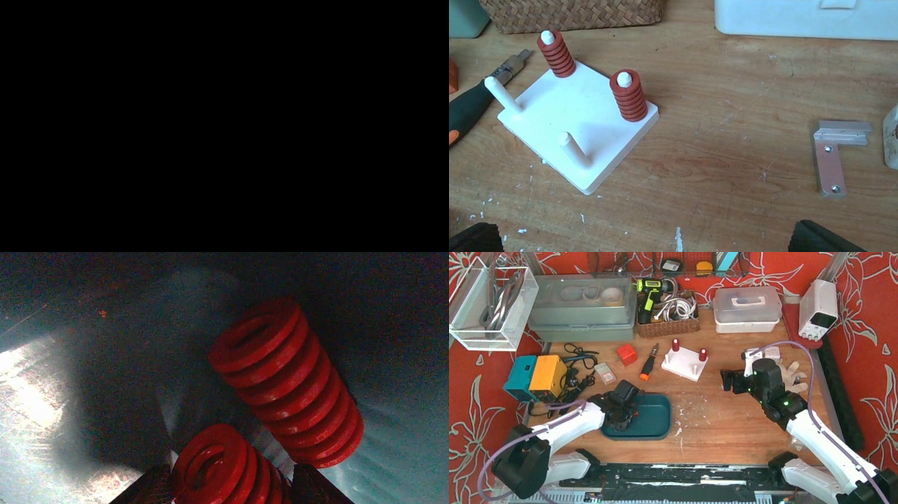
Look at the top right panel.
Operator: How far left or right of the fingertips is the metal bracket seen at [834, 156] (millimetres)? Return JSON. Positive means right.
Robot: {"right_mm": 176}
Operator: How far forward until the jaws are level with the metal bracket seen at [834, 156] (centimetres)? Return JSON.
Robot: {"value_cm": 17.5}
